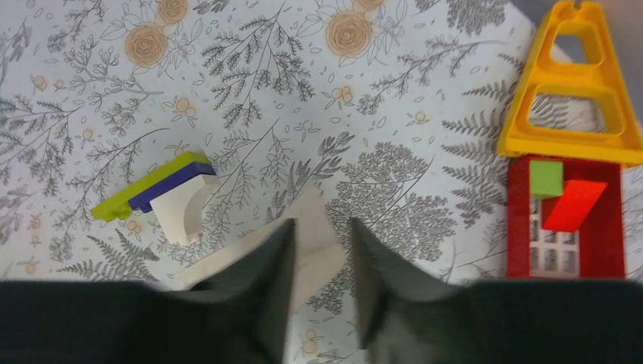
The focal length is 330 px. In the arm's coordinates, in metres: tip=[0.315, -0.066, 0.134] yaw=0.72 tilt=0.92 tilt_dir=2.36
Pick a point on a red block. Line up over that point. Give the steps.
Red block: at (566, 208)
Where the gripper would land: (338, 214)
Gap right in the image ≈ 0.170 m
Gap up in the image ≈ 0.005 m
Image right, in the arm's axes = (cos(yaw), sin(yaw)) = (cos(0.72), sin(0.72)) = (0.752, 0.659)
Image up, in the arm's axes = (-sin(yaw), cos(yaw)) = (-0.659, 0.752)
Move = gap right · image right + gap up · image up = 0.170 · (0.752, 0.659) + 0.005 · (-0.659, 0.752) = (0.125, 0.116) m
Target = tip + move = (0.315, -0.066) + (0.125, 0.116) = (0.440, 0.050) m
Length of the move = √(0.125² + 0.116²) = 0.171 m
Lined up before the move (within 0.02 m)? 0.171 ≥ 0.02, so no
